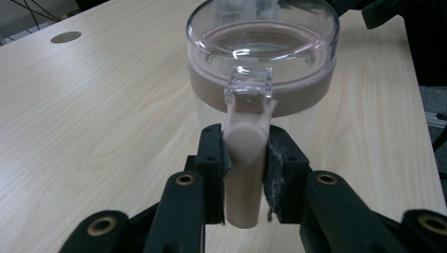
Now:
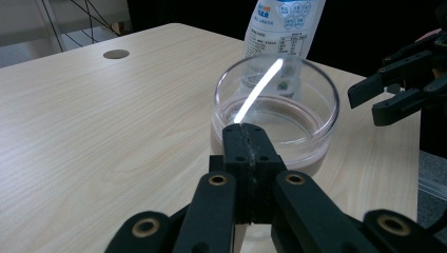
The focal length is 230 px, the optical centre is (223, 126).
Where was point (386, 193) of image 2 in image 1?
[392, 114]
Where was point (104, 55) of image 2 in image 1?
[52, 40]
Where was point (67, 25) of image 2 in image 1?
[9, 27]
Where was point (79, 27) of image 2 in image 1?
[23, 27]
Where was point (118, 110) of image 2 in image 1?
[81, 93]
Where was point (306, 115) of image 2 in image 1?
[298, 32]
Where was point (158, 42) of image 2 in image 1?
[112, 16]
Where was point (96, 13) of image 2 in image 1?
[38, 7]
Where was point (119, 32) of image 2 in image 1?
hidden
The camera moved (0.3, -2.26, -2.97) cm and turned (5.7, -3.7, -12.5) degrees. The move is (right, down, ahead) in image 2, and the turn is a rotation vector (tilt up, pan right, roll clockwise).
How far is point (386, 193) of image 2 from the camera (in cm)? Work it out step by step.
Match in image 1: (392, 114)
Lens distortion: small
Without the rotation = (392, 114) rotated by (-5.7, 3.7, 12.5) degrees = (413, 177)
Parallax in x = 413 - 386 = 27 px
Pixels from centre = 413 - 223 = 190 px
Depth = (focal length × move right - pixels from centre × move ahead) / parallax = (230 × 0.3 - 190 × (-2.97)) / 27 = (69 - (-564.3)) / 27 = 633.3 / 27 = 23.5 cm
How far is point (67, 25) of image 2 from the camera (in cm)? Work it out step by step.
Match in image 1: (9, 27)
Lens distortion: small
Without the rotation = (9, 27) rotated by (-5.7, 3.7, 12.5) degrees = (65, 19)
Parallax in y = 19 - 25 = -6 px, too small to triangulate
Estimated depth ≈ 145.8 cm
